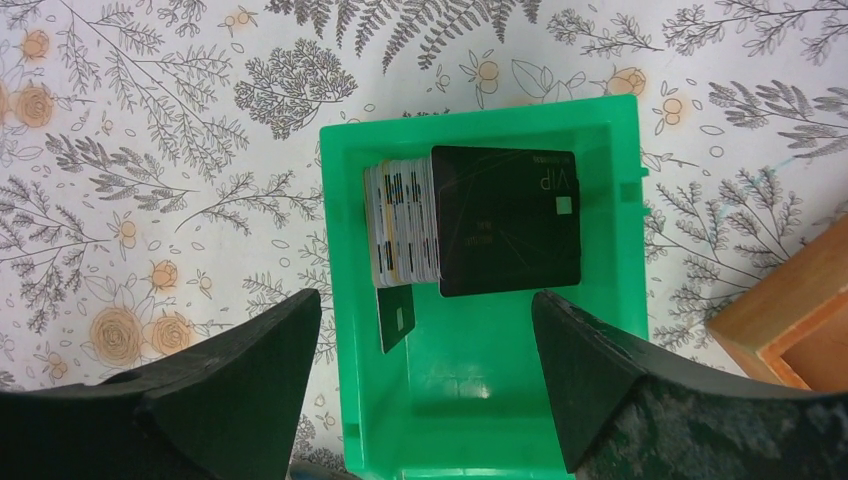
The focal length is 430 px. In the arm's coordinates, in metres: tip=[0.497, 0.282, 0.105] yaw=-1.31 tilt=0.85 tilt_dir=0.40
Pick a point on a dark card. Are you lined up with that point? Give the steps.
Dark card: at (507, 190)
Where the gripper would land if lowered vertically: (436, 288)
Offset right in the image ≈ 0.029 m
Offset up in the image ≈ 0.041 m
Image right, in the arm's axes = (cos(yaw), sin(yaw)) = (cos(-1.31), sin(-1.31)) = (0.258, -0.966)
Image up, in the arm's axes = (-sin(yaw), cos(yaw)) = (0.966, 0.258)
Move = offset right · image right + offset up · image up = 0.029 · (0.258, -0.966) + 0.041 · (0.966, 0.258) = (0.047, -0.017) m
Goal = tip + move = (0.497, 0.282) + (0.047, -0.017) = (0.544, 0.265) m
Distance to move = √(0.047² + (-0.017)²) = 0.050 m
Lined up (within 0.02 m)? 0.050 ≥ 0.02, so no
